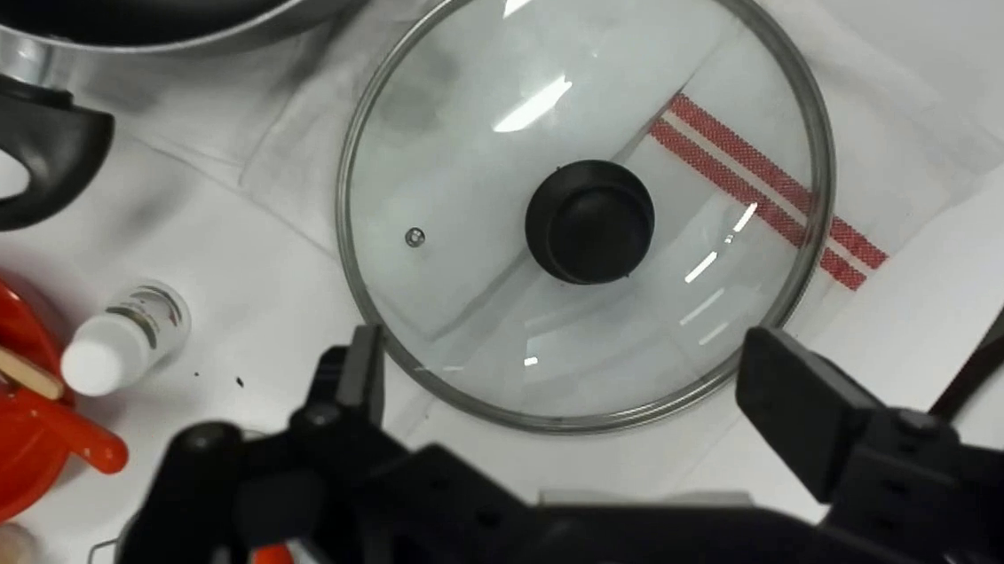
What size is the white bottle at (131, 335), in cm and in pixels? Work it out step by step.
Physical span ≈ 7.0 cm
Endpoints: (69, 385), (179, 297)
Span in pixels = √((179 - 69)² + (385 - 297)²) = 141 px
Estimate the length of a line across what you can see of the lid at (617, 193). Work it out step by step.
Physical span ≈ 25.0 cm
Endpoints: (338, 193), (832, 193)
Span in pixels = 832 - 338 = 494 px
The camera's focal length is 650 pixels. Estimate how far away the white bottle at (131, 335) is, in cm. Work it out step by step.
Distance = focal length × physical span / span in pixels = 650 × 7.0 / 141 = 32.3 cm
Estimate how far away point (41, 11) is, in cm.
27.1
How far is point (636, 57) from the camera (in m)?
0.317
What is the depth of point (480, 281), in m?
0.351
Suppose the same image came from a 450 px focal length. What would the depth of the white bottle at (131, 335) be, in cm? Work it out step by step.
Distance = focal length × physical span / span in pixels = 450 × 7.0 / 141 = 22.3 cm
